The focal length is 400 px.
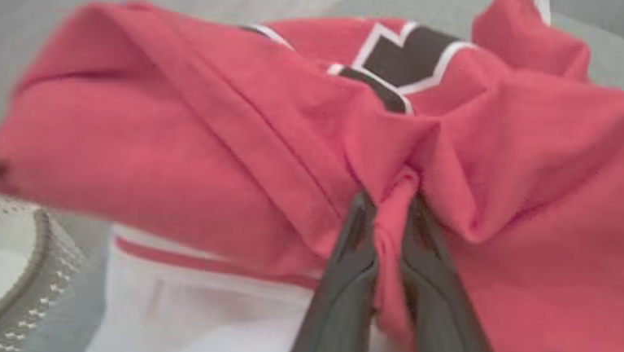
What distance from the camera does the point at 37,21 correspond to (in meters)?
0.794

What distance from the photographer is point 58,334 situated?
16.7 cm

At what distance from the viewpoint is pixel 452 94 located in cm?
11.7

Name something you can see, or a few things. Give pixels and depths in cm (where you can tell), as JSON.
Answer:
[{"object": "basket", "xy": [4, 321], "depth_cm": 43.0}, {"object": "garment", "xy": [559, 207]}]

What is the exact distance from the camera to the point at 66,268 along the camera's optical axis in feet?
1.484

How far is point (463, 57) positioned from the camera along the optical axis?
119 millimetres

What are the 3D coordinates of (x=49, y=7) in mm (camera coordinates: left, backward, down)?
(483, -810, -313)

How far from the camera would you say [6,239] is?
0.585 metres

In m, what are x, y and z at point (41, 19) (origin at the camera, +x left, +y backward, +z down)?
(0.487, -0.796, -0.284)

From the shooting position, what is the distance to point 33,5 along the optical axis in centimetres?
81.6

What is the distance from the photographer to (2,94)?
0.715 m
